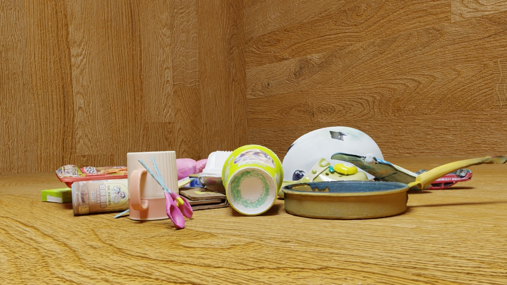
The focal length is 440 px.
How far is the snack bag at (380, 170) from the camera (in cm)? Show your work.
Edges: (336, 152), (410, 182)
Physical size across the view ≈ 16.0 cm
Size in pixels = √((410 - 336)² + (182 - 152)²) = 80 px
Distance = focal length · physical size / size in pixels = 440 · 16.0 / 80 = 88.0 cm
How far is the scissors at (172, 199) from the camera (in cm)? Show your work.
Edges: (138, 159), (184, 221)
Physical size across the view ≈ 11.1 cm
Size in pixels = √((184 - 138)² + (221 - 159)²) = 77 px
Distance = focal length · physical size / size in pixels = 440 · 11.1 / 77 = 63.4 cm
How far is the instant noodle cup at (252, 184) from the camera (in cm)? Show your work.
Edges: (252, 144), (252, 215)
Physical size across the view ≈ 11.8 cm
Size in pixels = 215 - 144 = 71 px
Distance = focal length · physical size / size in pixels = 440 · 11.8 / 71 = 73.1 cm
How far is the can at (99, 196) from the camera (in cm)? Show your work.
Edges: (71, 198), (128, 194)
Physical size across the view ≈ 10.2 cm
Size in pixels = √((128 - 71)² + (198 - 194)²) = 57 px
Distance = focal length · physical size / size in pixels = 440 · 10.2 / 57 = 78.7 cm
